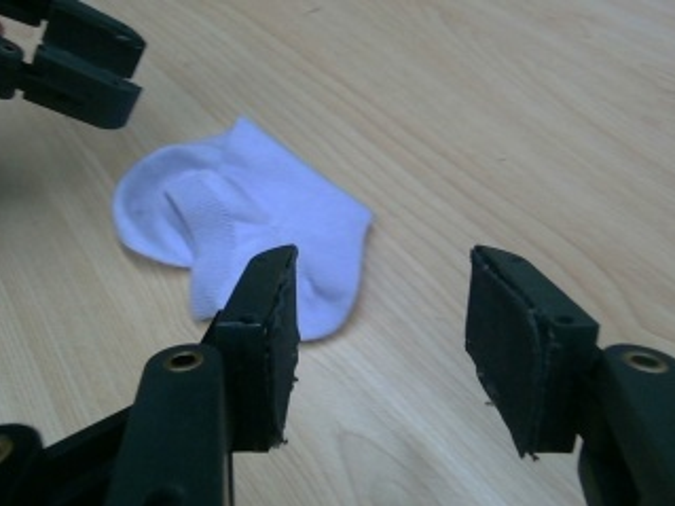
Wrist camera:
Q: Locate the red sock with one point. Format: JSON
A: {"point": null}
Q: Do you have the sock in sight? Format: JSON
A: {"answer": true}
